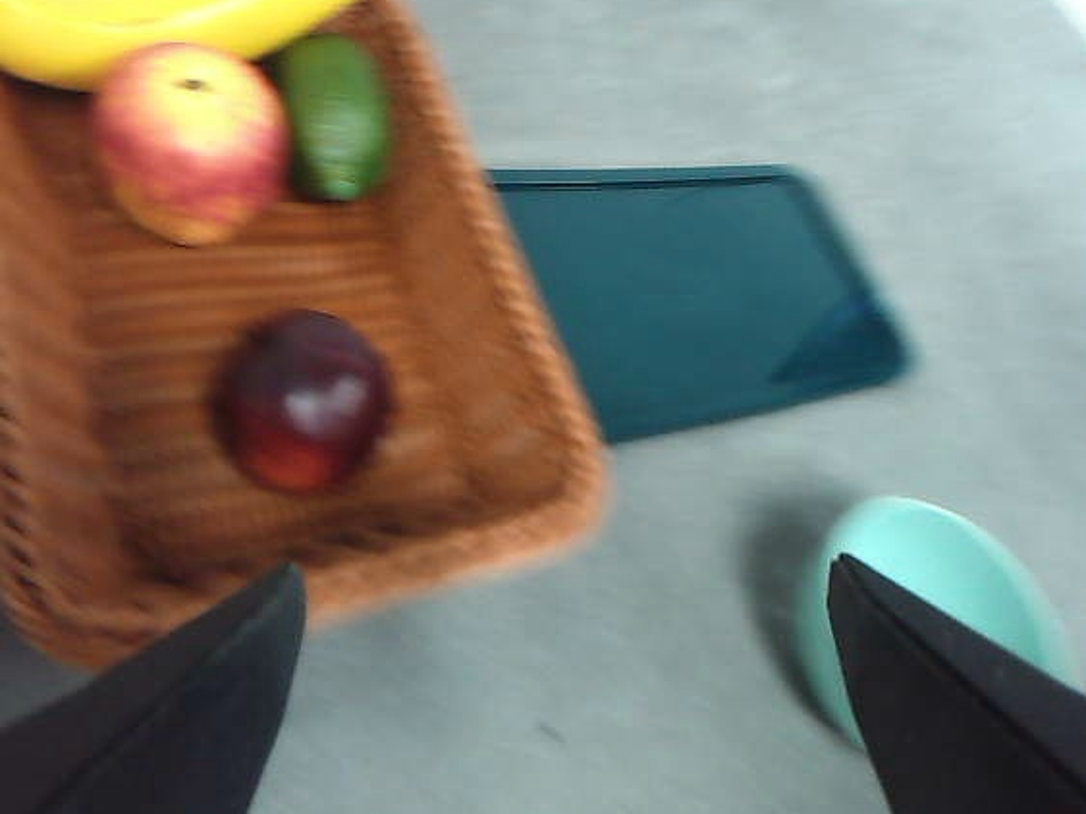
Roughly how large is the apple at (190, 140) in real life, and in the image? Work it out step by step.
Physical span ≈ 7.4 cm
Endpoints: (190, 45), (190, 244)
Apparent span = 244 - 45 = 199 px
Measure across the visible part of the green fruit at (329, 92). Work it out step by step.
Physical span ≈ 7.5 cm
Endpoints: (315, 33), (356, 200)
Apparent span = √((356 - 315)² + (200 - 33)²) = 172 px
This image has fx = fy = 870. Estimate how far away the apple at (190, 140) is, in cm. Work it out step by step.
Distance from the camera = focal length × physical span / apparent span = 870 × 7.4 / 199 = 32.4 cm
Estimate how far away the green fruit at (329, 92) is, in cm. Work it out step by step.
Distance from the camera = focal length × physical span / apparent span = 870 × 7.5 / 172 = 37.9 cm
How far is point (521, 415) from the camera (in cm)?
35.0
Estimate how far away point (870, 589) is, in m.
0.109
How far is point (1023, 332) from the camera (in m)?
0.602
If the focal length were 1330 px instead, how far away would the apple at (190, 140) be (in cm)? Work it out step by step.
Distance from the camera = focal length × physical span / apparent span = 1330 × 7.4 / 199 = 49.5 cm
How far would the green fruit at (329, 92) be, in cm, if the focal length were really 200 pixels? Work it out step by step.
Distance from the camera = focal length × physical span / apparent span = 200 × 7.5 / 172 = 8.7 cm
